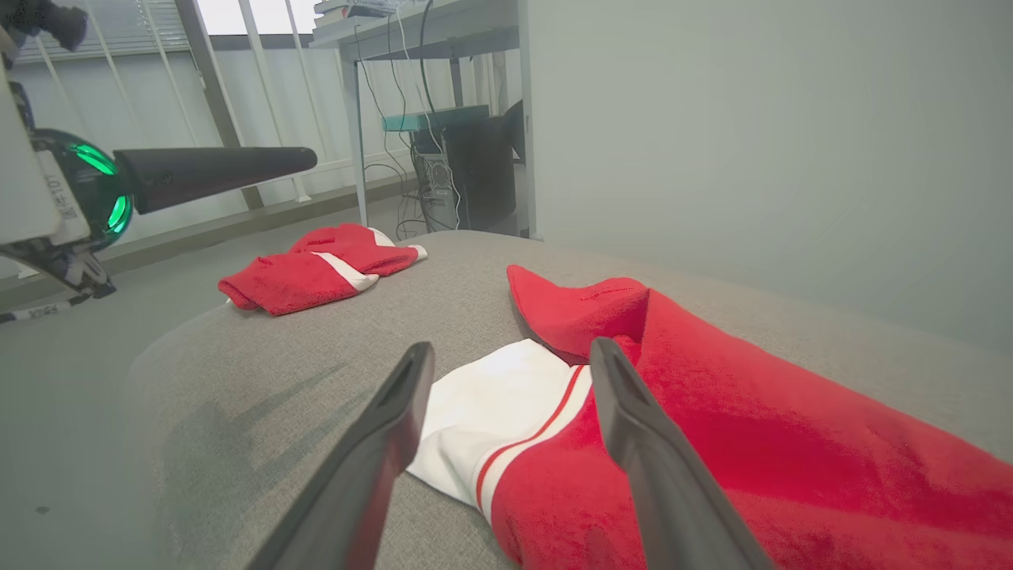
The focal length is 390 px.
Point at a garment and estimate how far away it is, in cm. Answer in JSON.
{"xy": [343, 256], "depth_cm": 45.7}
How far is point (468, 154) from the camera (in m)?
1.600
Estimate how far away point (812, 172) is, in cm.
54.2
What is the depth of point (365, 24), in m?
1.099
